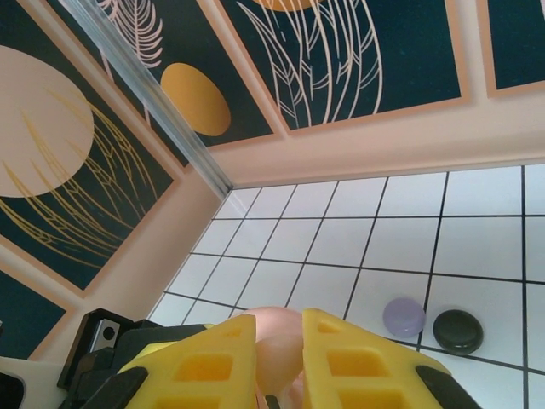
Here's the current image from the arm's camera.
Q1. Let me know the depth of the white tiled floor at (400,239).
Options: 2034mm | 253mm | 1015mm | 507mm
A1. 507mm

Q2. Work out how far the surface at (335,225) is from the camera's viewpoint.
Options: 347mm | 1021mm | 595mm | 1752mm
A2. 595mm

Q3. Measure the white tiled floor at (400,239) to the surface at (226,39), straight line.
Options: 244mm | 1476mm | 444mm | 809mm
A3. 444mm

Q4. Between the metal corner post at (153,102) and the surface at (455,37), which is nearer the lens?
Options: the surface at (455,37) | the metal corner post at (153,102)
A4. the surface at (455,37)

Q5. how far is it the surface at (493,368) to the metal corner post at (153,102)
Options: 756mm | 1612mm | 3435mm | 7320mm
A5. 756mm

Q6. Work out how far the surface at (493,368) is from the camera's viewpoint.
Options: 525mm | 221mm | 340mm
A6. 340mm

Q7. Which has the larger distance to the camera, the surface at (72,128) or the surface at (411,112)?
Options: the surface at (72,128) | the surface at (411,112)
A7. the surface at (72,128)

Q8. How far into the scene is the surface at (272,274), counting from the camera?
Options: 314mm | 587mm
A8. 587mm

